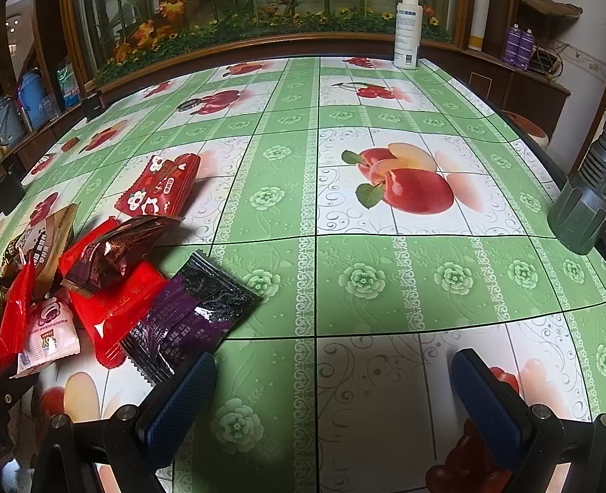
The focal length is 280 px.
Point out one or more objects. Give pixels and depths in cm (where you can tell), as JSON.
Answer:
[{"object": "white spray bottle", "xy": [406, 27]}, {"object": "purple packet", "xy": [191, 318], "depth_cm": 11.7}]

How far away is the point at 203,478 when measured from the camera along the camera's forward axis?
3.13 inches

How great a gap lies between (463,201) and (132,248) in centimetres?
20.7

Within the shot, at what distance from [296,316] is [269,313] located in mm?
13

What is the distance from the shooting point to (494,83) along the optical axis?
0.895 meters

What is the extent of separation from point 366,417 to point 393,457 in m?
0.020

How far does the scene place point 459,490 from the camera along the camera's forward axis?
0.065 m

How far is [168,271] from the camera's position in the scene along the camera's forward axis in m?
0.151

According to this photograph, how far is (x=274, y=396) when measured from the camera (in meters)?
0.103

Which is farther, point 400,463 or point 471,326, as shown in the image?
point 471,326

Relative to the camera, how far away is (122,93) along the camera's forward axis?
1.018 m

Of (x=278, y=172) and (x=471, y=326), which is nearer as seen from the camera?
(x=471, y=326)

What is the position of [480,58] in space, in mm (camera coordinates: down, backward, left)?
(-853, -855, -735)

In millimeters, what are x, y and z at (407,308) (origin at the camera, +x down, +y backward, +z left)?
(28, -123, -48)

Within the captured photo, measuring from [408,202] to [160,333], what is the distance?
0.159m

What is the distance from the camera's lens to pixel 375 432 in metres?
0.089

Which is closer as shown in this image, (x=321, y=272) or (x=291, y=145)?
(x=321, y=272)

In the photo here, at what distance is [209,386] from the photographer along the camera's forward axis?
10.0 centimetres
